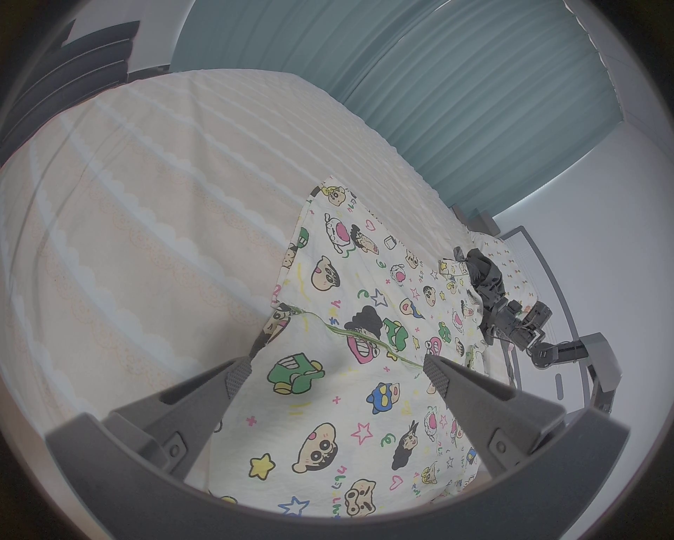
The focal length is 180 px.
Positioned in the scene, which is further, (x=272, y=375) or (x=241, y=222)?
(x=241, y=222)

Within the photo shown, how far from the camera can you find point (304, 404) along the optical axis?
0.414 ft

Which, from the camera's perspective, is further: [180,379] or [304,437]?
[304,437]

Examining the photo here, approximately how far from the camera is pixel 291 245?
0.657ft

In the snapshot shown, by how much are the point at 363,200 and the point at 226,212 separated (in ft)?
0.90

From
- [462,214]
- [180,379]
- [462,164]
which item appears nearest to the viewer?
[180,379]

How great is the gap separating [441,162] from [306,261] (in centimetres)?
155.9

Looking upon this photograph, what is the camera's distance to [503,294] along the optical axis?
0.49 metres

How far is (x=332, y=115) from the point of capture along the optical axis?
0.60 m

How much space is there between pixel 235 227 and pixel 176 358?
130 millimetres

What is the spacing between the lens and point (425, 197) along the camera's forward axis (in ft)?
2.56

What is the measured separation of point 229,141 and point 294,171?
0.378ft

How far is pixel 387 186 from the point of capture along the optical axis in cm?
50.6

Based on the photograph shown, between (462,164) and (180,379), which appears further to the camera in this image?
(462,164)

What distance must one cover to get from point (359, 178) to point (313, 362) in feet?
1.34

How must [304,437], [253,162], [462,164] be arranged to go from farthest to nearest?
[462,164]
[253,162]
[304,437]

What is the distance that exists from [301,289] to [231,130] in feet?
0.95

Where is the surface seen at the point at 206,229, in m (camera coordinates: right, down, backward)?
(-0.123, -0.039, -0.150)

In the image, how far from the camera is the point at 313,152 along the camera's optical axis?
0.34 m

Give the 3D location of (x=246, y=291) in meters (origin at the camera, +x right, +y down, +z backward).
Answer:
(-0.079, 0.019, -0.152)

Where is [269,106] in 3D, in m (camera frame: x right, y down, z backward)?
(-0.166, -0.409, -0.343)

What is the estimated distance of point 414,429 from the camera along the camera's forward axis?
17.7 centimetres

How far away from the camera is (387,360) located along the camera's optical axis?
0.648ft
